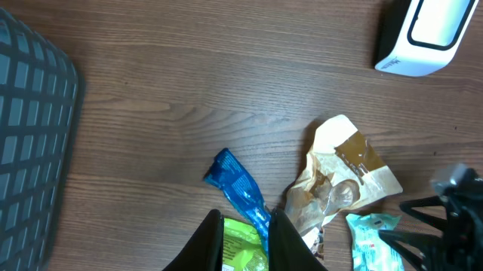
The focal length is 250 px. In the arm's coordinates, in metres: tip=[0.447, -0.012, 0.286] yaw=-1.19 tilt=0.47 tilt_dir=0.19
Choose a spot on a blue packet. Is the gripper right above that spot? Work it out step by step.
Blue packet: pixel (229, 177)
Spot straight below the gripper: (224, 159)
Gap right in the image ≈ 0.006 m
Gap up in the image ≈ -0.025 m
Image right, in the arm's axes = (cos(yaw), sin(yaw)) = (cos(-1.19), sin(-1.19)) = (0.372, -0.928)
Image up, in the arm's axes = (-sin(yaw), cos(yaw)) = (0.928, 0.372)
Move = gap right × image right + gap up × image up = 0.006 × (0.372, -0.928) + (-0.025) × (0.928, 0.372) = (-0.021, -0.015) m
Target = tip + move = (0.447, -0.012) + (-0.021, -0.015) = (0.426, -0.027) m
Length of the move = √((-0.021)² + (-0.015)²) = 0.026 m
Lined up (within 0.02 m)? 0.026 ≥ 0.02, so no
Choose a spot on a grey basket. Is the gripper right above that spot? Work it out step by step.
Grey basket: pixel (41, 83)
Spot straight below the gripper: (224, 159)
Gap right in the image ≈ -0.197 m
Gap up in the image ≈ 0.089 m
Image right, in the arm's axes = (cos(yaw), sin(yaw)) = (cos(-1.19), sin(-1.19)) = (0.372, -0.928)
Image up, in the arm's axes = (-sin(yaw), cos(yaw)) = (0.928, 0.372)
Move = gap right × image right + gap up × image up = -0.197 × (0.372, -0.928) + 0.089 × (0.928, 0.372) = (0.009, 0.216) m
Target = tip + move = (0.447, -0.012) + (0.009, 0.216) = (0.456, 0.204) m
Length of the move = √(0.009² + 0.216²) = 0.216 m
Lined up (within 0.02 m)? 0.216 ≥ 0.02, so no
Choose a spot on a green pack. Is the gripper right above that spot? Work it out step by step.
Green pack: pixel (244, 254)
Spot straight below the gripper: (224, 159)
Gap right in the image ≈ 0.029 m
Gap up in the image ≈ -0.135 m
Image right, in the arm's axes = (cos(yaw), sin(yaw)) = (cos(-1.19), sin(-1.19)) = (0.372, -0.928)
Image up, in the arm's axes = (-sin(yaw), cos(yaw)) = (0.928, 0.372)
Move = gap right × image right + gap up × image up = 0.029 × (0.372, -0.928) + (-0.135) × (0.928, 0.372) = (-0.114, -0.077) m
Target = tip + move = (0.447, -0.012) + (-0.114, -0.077) = (0.333, -0.089) m
Length of the move = √((-0.114)² + (-0.077)²) = 0.138 m
Lined up (within 0.02 m)? 0.138 ≥ 0.02, so no
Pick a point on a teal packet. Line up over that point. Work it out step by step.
Teal packet: pixel (374, 257)
Spot straight below the gripper: (224, 159)
Gap right in the image ≈ 0.238 m
Gap up in the image ≈ -0.154 m
Image right, in the arm's axes = (cos(yaw), sin(yaw)) = (cos(-1.19), sin(-1.19)) = (0.372, -0.928)
Image up, in the arm's axes = (-sin(yaw), cos(yaw)) = (0.928, 0.372)
Move = gap right × image right + gap up × image up = 0.238 × (0.372, -0.928) + (-0.154) × (0.928, 0.372) = (-0.054, -0.278) m
Target = tip + move = (0.447, -0.012) + (-0.054, -0.278) = (0.393, -0.290) m
Length of the move = √((-0.054)² + (-0.278)²) = 0.283 m
Lined up before the move (within 0.02 m)? 0.283 ≥ 0.02, so no
